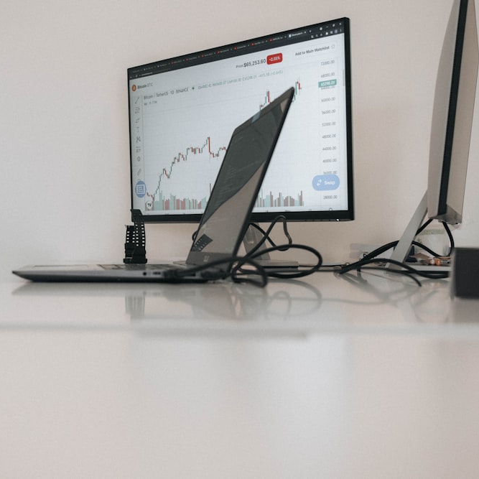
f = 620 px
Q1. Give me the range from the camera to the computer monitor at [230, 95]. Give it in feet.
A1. 3.9 ft

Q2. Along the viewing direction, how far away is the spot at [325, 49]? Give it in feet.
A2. 3.6 ft

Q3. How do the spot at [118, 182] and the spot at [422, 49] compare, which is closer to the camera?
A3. The spot at [422, 49]

